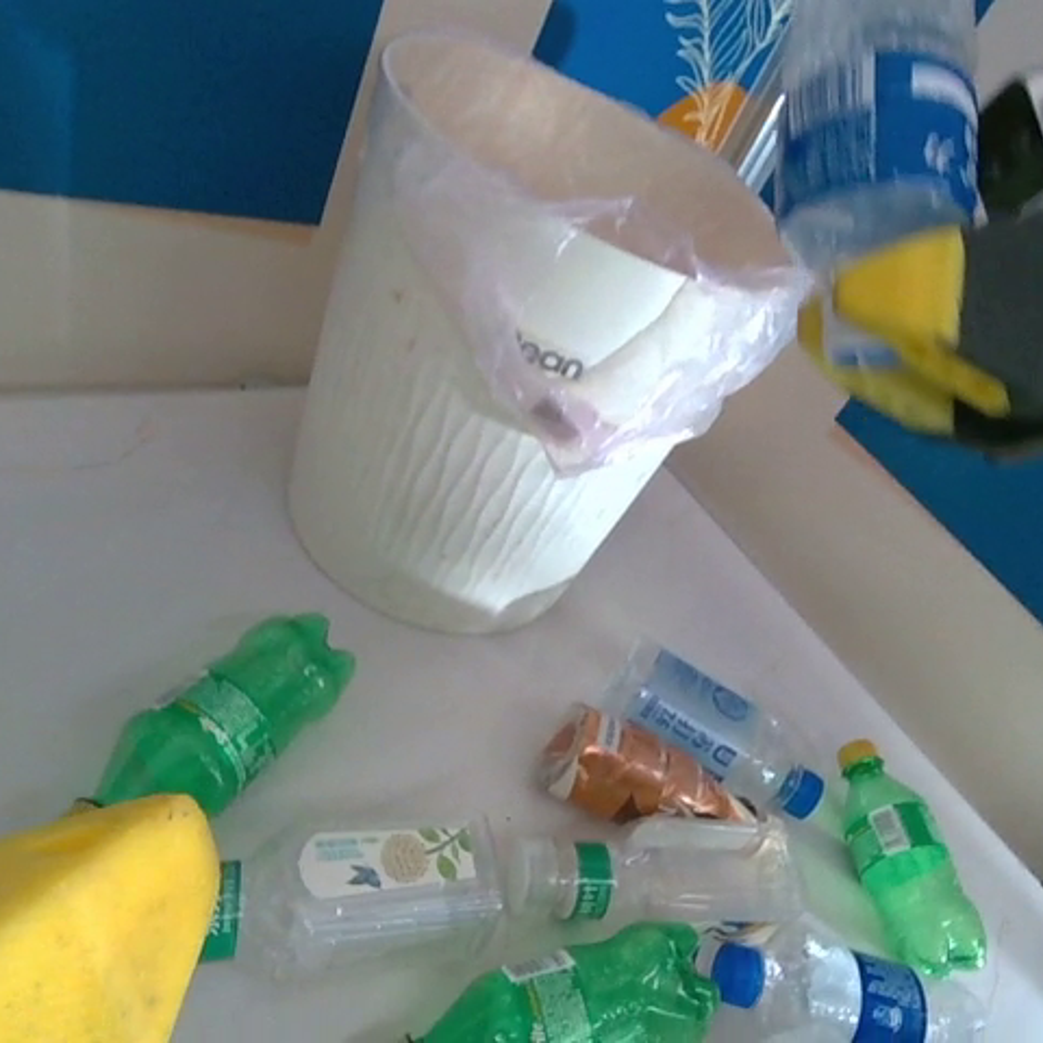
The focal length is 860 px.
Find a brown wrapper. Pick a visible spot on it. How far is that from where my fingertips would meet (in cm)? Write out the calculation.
Where the fingertips would meet: at (639, 838), depth ≈ 9.4 cm
Brown wrapper: at (607, 765), depth ≈ 48.6 cm
Forward = object depth - fingertip depth = 48.6 - 9.4 = 39.2 cm
Right of the fingertips ≈ -1.1 cm
Down from the fingertips ≈ 10.5 cm
Distance = sqrt(forward^2 + right^2 + down^2) = sqrt(39.2^2 + (-1.1)^2 + 10.5^2) = 40.6 cm
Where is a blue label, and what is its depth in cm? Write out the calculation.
Position in the image: (891, 118)
Edges: (781, 136), (977, 132)
Size in the image = sqrt((977 - 781)^2 + (136 - 132)^2) = 196 px
True size ≈ 6.0 cm
Depth = focal length * true size / size in the image = 860 * 6.0 / 196 = 26.3 cm
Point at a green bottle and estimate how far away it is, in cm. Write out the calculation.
Position in the image: (200, 744)
Edges: (187, 684), (263, 765)
Size in the image = sqrt((263 - 187)^2 + (765 - 684)^2) = 111 px
True size ≈ 5.2 cm
Depth = focal length * true size / size in the image = 860 * 5.2 / 111 = 40.3 cm
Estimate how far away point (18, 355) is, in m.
0.56
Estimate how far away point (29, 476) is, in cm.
51.2
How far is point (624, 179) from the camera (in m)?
0.60
